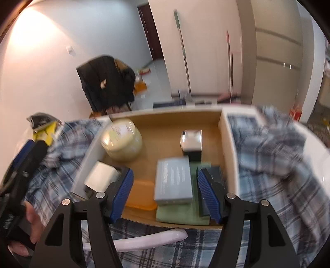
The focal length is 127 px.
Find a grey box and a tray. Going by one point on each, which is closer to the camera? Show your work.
Grey box: at (173, 181), depth ~ 15.4 cm
Tray: at (226, 148), depth ~ 17.6 cm
Comparison: 15.4 < 17.6
Closer: grey box
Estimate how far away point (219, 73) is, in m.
1.257
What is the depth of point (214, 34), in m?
0.925
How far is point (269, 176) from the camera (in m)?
0.143
